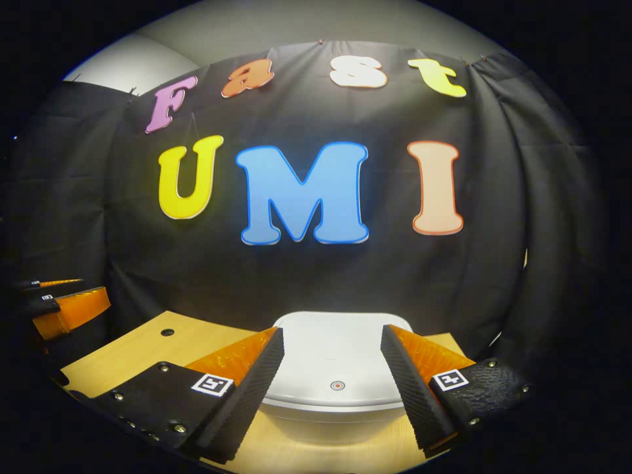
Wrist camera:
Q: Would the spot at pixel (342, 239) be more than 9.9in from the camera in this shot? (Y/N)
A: Y
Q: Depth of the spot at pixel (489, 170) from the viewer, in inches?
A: ~17.9in
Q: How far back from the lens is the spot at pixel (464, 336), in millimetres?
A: ~537mm
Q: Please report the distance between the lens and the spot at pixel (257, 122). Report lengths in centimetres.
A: ~52.7cm
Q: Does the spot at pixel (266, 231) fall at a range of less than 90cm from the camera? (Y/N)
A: Y
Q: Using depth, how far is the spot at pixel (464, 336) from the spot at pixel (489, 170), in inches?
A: ~25.8in
